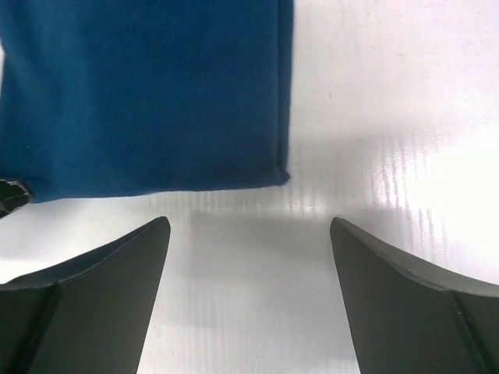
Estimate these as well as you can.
In the left-right direction, the blue cloth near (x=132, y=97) is displaced from the claw by 6.6 centimetres to the left.
Looking down the gripper's axis, the fingertips are behind the blue cloth by 7.1 centimetres.
